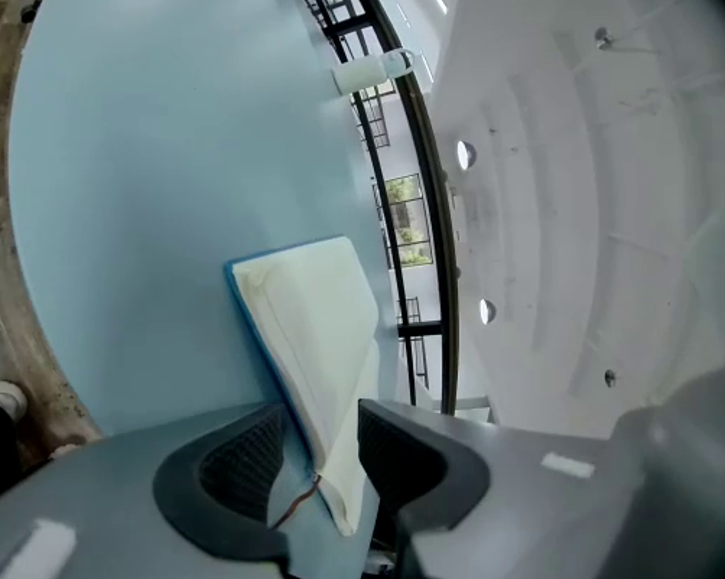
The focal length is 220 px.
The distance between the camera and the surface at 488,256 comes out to 5.7 m.
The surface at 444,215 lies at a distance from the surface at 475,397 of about 4.6 m.
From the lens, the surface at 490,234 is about 5.5 m away.
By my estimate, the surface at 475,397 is 4.1 m from the camera.
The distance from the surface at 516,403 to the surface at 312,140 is 5.0 m.
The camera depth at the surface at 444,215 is 0.8 m.
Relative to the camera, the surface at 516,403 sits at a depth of 3.5 m.
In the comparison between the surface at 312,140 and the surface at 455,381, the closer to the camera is the surface at 312,140.
